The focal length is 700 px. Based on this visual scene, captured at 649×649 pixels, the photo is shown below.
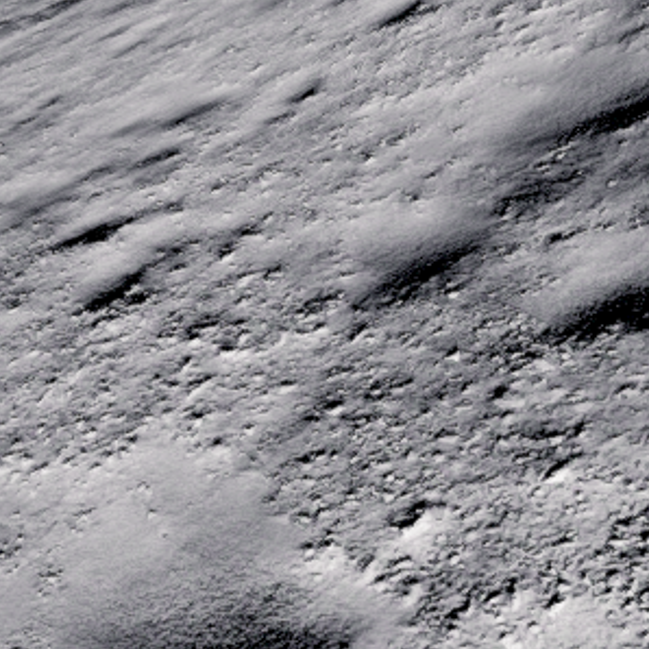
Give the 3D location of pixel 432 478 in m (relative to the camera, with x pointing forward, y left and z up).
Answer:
(3.01, -0.44, -0.67)

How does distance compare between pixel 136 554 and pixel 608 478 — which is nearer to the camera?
pixel 608 478

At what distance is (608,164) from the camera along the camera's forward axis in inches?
178

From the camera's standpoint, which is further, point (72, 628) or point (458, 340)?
point (458, 340)

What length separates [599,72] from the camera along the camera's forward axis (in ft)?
17.6

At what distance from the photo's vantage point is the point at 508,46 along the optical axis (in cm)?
614

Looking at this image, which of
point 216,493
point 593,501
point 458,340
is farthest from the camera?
point 458,340

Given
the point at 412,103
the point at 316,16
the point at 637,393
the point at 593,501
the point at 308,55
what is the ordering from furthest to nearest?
the point at 316,16, the point at 308,55, the point at 412,103, the point at 637,393, the point at 593,501

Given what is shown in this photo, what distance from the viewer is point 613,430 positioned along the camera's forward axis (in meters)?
2.97

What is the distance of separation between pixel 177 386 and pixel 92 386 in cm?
62

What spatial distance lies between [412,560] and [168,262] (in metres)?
3.13

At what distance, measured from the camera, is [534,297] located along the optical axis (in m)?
3.77

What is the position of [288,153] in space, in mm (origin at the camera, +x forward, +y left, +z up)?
(5944, 342, 1341)

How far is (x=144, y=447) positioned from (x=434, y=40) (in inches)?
183

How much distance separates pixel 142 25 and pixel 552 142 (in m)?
7.34

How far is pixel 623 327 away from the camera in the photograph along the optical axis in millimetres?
3414

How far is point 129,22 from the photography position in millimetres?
10593

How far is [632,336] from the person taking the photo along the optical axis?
3.36 meters

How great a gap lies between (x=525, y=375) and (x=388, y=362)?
0.68m

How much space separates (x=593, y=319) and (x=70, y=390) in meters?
2.93

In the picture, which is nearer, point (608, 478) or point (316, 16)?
point (608, 478)

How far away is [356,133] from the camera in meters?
5.86

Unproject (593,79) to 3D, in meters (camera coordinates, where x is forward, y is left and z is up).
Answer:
(5.34, -1.73, 1.57)
